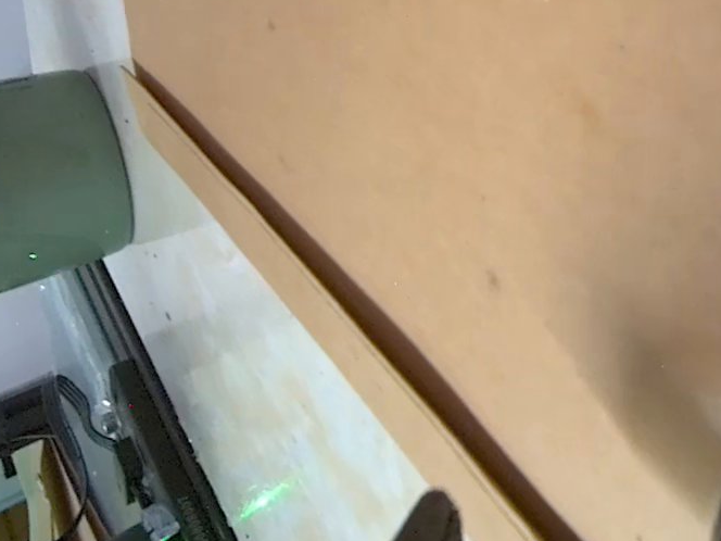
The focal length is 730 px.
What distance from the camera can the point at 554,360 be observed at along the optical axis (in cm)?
11.8

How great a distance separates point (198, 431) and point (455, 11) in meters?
0.278

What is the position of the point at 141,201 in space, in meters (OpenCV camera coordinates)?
(-0.083, -0.030, 0.339)

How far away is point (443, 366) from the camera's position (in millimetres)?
151

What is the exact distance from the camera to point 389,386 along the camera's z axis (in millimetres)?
172

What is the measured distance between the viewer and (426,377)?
0.521 feet

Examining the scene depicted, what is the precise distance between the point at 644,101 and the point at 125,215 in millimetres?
298

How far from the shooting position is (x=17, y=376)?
2.430 ft

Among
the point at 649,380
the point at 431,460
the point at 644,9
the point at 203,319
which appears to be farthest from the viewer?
the point at 203,319

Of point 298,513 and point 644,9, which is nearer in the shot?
point 644,9

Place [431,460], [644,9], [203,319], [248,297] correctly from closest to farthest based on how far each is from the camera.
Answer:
[644,9] < [431,460] < [248,297] < [203,319]

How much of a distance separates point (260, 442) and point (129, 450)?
0.158 meters

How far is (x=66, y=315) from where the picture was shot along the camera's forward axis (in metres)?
0.556

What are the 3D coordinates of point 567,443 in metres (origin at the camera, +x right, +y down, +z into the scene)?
(0.034, 0.026, 0.122)

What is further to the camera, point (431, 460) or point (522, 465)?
point (431, 460)

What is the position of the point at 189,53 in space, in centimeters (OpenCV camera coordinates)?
(-4.7, -6.0, 22.9)

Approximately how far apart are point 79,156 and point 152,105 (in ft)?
0.248

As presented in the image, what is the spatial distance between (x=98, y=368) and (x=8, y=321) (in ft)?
0.747

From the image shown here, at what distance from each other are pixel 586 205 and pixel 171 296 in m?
0.259

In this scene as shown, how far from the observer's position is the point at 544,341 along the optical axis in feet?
0.388

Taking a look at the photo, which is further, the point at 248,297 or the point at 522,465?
the point at 248,297

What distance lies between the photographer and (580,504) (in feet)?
0.406

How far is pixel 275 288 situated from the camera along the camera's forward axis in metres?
0.223
